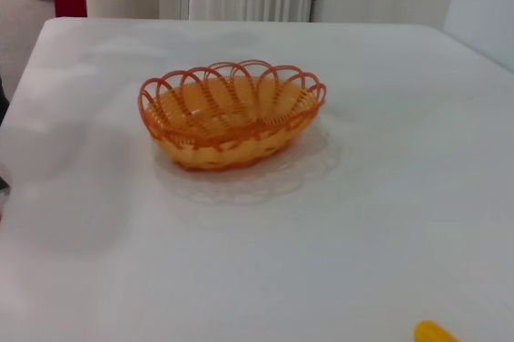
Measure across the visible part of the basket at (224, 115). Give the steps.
Real size ≈ 14.8 cm
Opposite edges: (147, 127), (323, 101)
Apparent size = sqrt((323 - 147)^2 + (127 - 101)^2) = 178 px
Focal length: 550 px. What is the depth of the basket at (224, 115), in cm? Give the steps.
Depth = focal length * real size / apparent size = 550 * 14.8 / 178 = 45.7 cm
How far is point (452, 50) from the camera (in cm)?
78.9
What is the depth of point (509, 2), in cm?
72.7
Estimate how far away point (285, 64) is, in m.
0.675
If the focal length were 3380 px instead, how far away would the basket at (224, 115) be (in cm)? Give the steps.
Depth = focal length * real size / apparent size = 3380 * 14.8 / 178 = 281.0 cm
